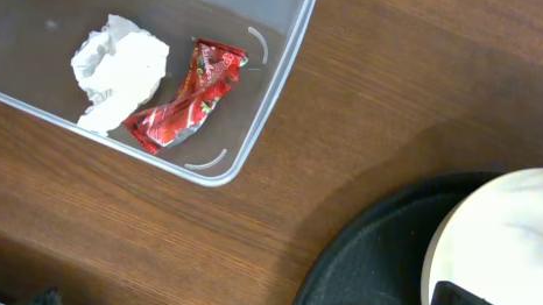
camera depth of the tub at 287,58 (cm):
35.8
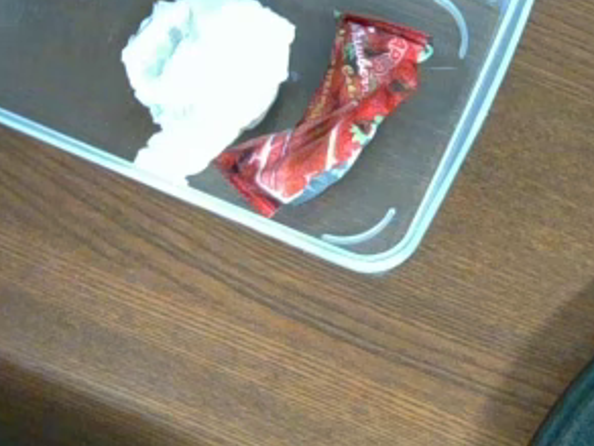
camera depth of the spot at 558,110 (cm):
32.9
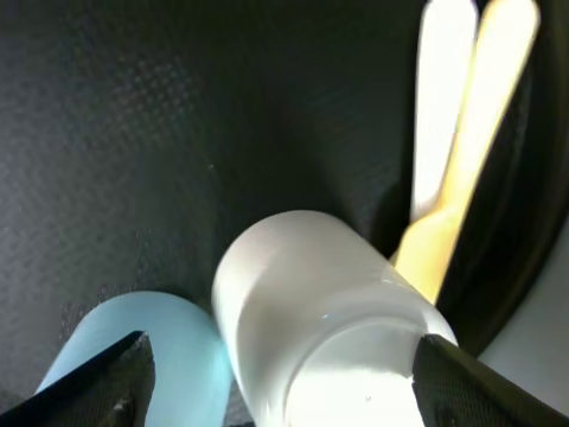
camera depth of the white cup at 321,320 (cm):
9.2
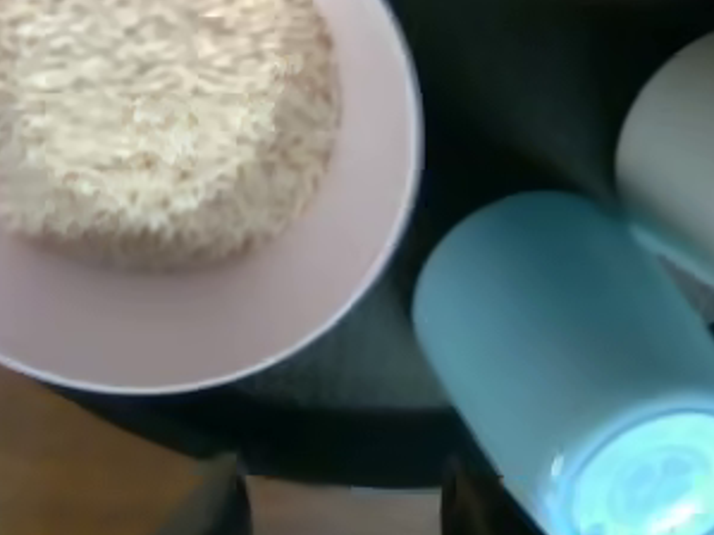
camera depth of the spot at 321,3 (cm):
18.1
